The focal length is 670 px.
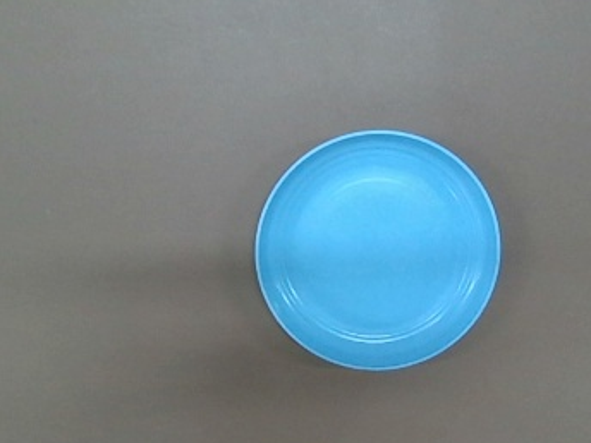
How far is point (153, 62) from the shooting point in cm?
53.7

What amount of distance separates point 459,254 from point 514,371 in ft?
0.402

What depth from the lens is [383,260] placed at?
55.1cm

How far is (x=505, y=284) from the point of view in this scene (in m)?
0.561

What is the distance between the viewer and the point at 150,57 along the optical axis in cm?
53.7

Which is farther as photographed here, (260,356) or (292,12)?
(260,356)

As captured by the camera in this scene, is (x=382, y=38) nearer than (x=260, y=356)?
Yes

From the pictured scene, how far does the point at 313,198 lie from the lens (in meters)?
0.543

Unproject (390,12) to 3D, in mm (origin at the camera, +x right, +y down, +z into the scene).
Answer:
(75, -164, 529)

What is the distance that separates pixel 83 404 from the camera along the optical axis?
0.583 m

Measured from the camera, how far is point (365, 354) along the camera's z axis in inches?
21.66

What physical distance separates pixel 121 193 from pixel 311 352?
204 mm

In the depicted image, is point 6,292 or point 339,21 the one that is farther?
point 6,292

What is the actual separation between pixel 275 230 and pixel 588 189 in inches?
10.35

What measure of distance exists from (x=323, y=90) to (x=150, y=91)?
13.8 cm

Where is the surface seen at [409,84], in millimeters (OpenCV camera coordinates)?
(92, -109, 537)

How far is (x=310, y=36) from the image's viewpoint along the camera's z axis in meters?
0.532

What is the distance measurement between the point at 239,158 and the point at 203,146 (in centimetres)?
3.1

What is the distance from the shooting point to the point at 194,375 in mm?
577

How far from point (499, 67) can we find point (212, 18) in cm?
23.1

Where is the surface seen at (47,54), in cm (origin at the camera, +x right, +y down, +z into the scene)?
(-19.5, -13.2, 53.8)
